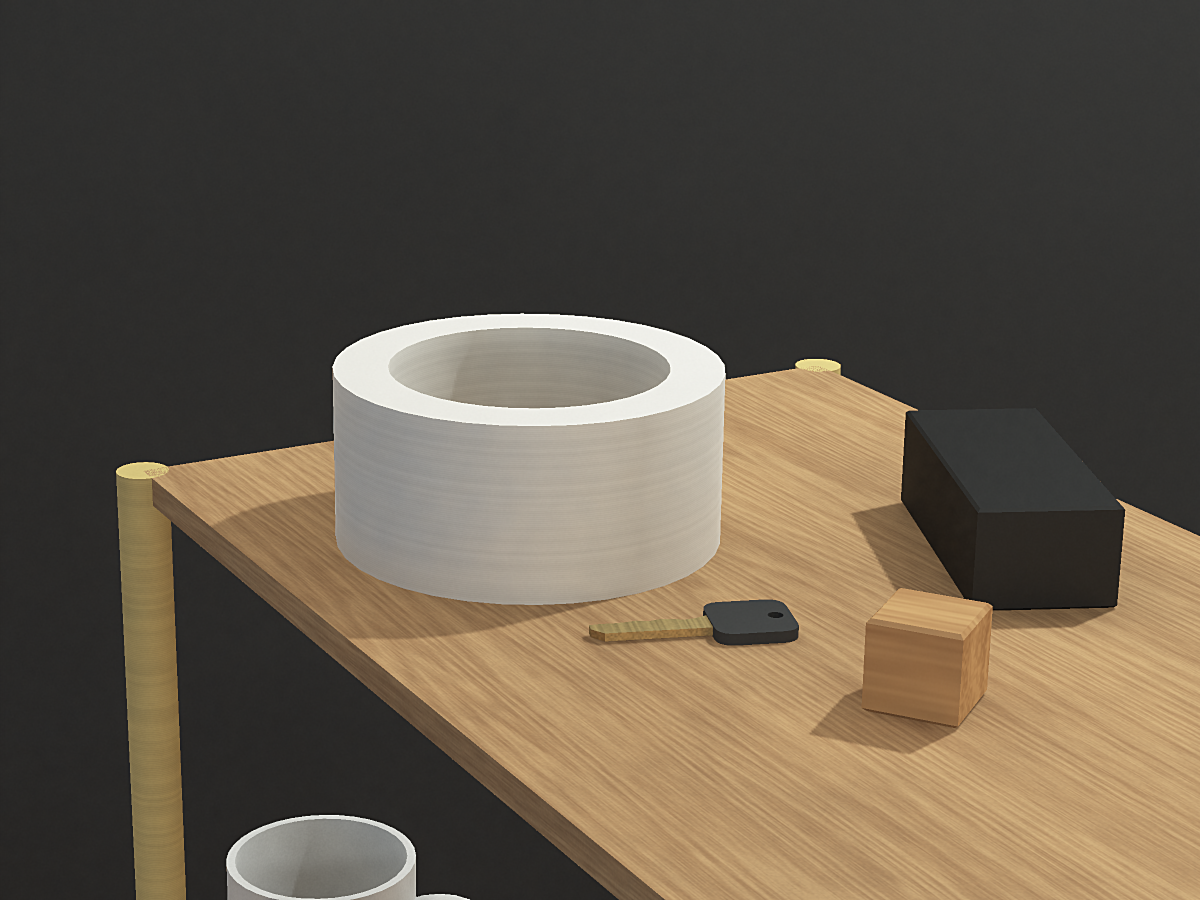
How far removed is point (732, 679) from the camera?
61.1cm

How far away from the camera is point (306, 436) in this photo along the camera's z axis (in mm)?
1252

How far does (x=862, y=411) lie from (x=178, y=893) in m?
0.261

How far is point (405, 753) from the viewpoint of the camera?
1.307 m

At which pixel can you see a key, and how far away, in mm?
(716, 623), 636 mm

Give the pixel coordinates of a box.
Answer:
(1011, 509)

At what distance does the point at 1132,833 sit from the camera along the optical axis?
1.763 ft

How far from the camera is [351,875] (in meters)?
0.936

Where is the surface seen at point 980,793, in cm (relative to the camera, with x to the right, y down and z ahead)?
(8.2, 7.4, 55.4)

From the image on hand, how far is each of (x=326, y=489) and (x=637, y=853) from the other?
238mm

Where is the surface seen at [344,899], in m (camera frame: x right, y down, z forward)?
(-0.087, 0.153, 0.872)

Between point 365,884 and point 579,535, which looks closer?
point 579,535

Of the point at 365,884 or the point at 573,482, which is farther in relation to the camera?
the point at 365,884

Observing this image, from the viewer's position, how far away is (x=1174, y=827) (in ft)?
1.773

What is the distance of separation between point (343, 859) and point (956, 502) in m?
0.353

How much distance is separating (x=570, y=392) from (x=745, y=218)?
508 mm

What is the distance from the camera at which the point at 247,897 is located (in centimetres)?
87.9

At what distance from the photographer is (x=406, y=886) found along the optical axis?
0.891 m
